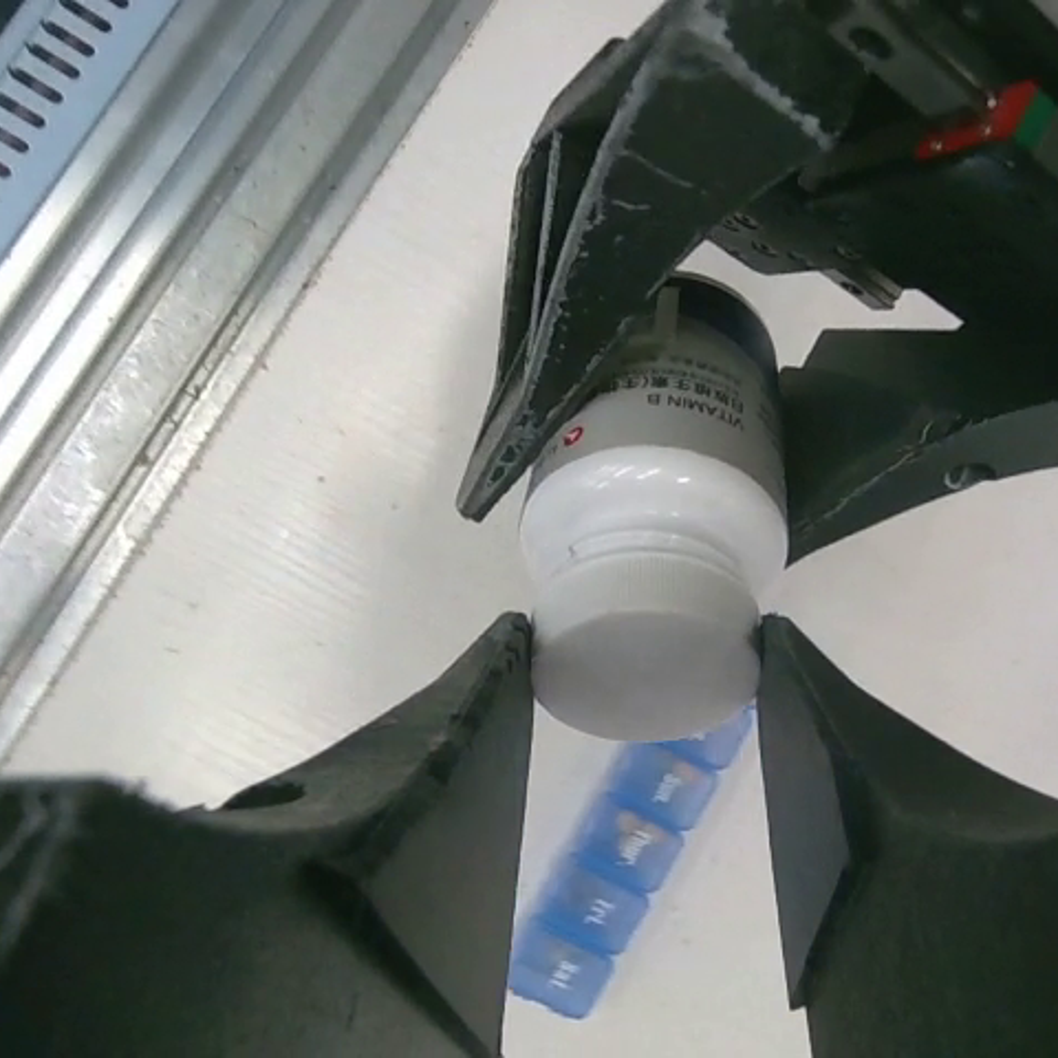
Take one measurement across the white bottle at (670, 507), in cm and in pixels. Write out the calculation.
Physical size ≈ 4.6 cm
Edges: (524, 515), (784, 502)
Size in the image = sqrt((784 - 524)^2 + (515 - 502)^2) = 260 px
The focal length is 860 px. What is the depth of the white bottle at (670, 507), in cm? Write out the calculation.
Depth = focal length * physical size / size in the image = 860 * 4.6 / 260 = 15.2 cm
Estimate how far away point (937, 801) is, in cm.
7.3
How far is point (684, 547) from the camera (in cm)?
14.5
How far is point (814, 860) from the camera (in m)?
0.100
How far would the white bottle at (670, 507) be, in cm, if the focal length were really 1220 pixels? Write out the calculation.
Depth = focal length * physical size / size in the image = 1220 * 4.6 / 260 = 21.6 cm
